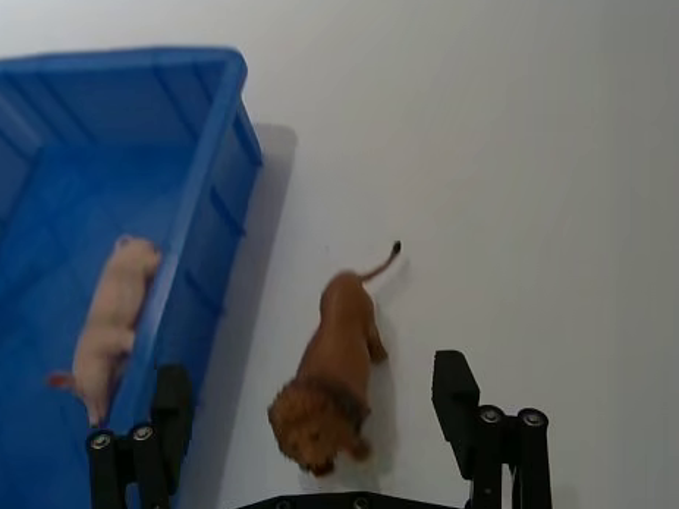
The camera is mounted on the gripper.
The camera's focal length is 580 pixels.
How far do you reckon pixel x=219, y=489 is from pixel x=593, y=217 in millimetres? Digits only.
221
Let me know the depth of pixel x=235, y=16. I need it in millimetres. Digits only.
415
At what distance from the camera does pixel x=593, y=217 appear in millimetres? Digits only.
295
How far is pixel x=446, y=499 from me, looking through this camera in millimetres? Digits only.
246
Is pixel x=219, y=489 nearer to the camera than pixel x=424, y=34, or the other way round?
pixel x=219, y=489
Compute the depth of pixel x=648, y=233 in camera coordinates. I need it in millimetres. Digits only.
287
What's the z-distance of pixel x=241, y=319 from the camera in millimetres? Digits only.
298
